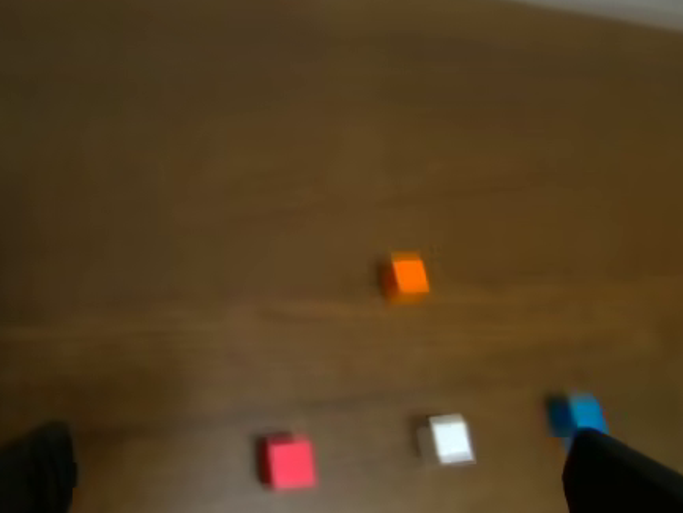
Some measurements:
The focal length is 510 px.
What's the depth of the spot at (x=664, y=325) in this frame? 49.5 centimetres
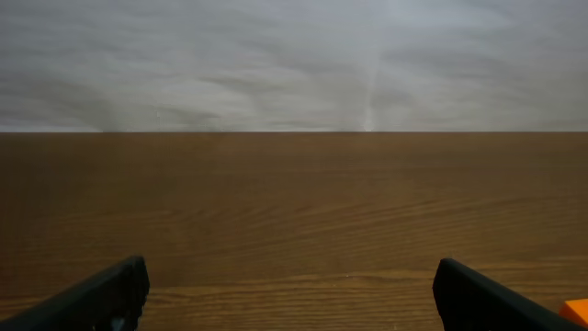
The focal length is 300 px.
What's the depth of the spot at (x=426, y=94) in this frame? 64.7 centimetres
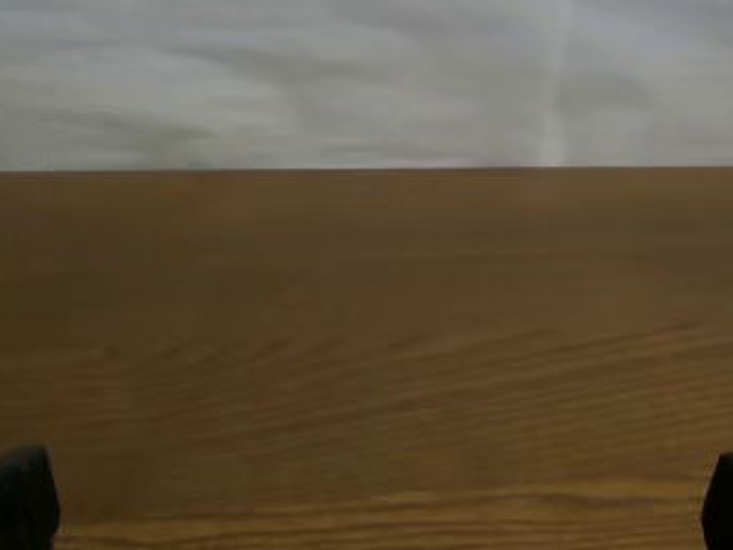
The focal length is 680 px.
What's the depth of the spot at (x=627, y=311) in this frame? 46.1 centimetres
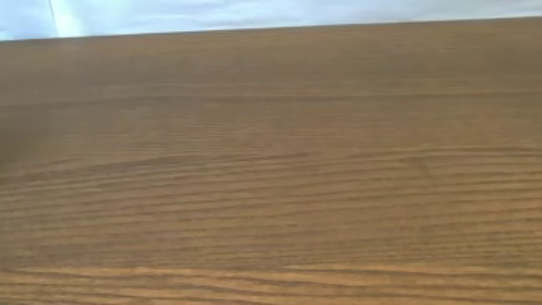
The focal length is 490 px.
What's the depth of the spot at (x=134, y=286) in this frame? 29.5 centimetres
